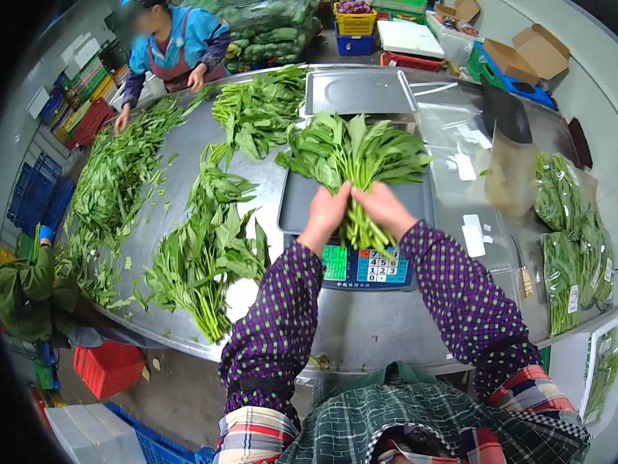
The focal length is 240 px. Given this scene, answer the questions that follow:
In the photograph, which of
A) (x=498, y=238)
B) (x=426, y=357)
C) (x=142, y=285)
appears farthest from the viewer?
(x=142, y=285)

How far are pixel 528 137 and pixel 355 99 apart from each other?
78.8 centimetres

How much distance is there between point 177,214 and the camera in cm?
72.2

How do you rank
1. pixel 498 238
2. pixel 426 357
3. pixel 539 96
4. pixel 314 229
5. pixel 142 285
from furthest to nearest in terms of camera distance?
1. pixel 539 96
2. pixel 142 285
3. pixel 498 238
4. pixel 426 357
5. pixel 314 229

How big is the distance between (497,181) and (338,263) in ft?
2.002

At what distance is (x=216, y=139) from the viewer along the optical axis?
0.830m

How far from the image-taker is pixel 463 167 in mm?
618

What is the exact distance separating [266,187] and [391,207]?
1.405 ft

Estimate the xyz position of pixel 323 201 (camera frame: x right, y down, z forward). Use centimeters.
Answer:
(2.6, -5.3, 41.0)

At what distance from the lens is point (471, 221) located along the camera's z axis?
57.0 cm

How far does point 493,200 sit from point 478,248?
197 millimetres

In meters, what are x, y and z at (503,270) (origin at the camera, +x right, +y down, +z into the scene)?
(0.545, 0.117, 0.501)

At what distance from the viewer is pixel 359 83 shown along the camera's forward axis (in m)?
0.664

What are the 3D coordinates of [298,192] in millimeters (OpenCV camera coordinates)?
(-24, -89, 526)

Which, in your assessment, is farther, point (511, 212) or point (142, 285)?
point (142, 285)

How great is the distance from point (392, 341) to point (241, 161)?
692mm

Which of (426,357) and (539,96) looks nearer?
(426,357)

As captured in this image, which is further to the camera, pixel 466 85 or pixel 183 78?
pixel 183 78

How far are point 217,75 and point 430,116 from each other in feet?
3.496

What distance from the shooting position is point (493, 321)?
0.705ft

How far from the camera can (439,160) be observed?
2.082 feet

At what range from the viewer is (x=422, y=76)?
2.635 ft

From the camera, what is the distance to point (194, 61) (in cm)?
83.5
